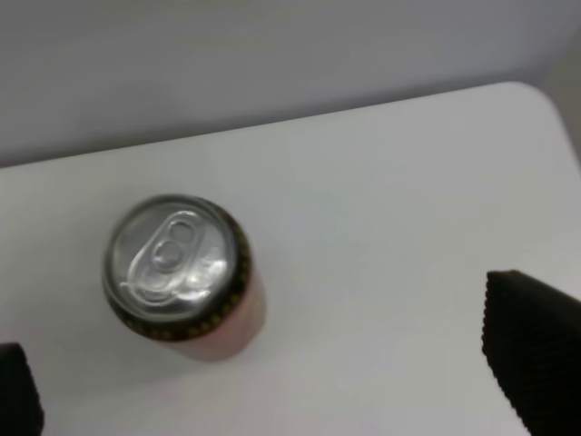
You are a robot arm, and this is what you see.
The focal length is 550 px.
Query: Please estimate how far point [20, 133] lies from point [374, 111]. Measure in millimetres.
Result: Roughly 229 mm.
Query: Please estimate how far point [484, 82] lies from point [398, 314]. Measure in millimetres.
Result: Roughly 182 mm.
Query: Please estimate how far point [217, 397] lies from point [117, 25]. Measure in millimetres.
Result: Roughly 200 mm.
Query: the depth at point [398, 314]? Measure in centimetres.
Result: Roughly 31.0 cm.
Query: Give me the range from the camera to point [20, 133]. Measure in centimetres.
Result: Roughly 35.1 cm.
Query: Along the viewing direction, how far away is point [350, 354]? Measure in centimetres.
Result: Roughly 30.2 cm.
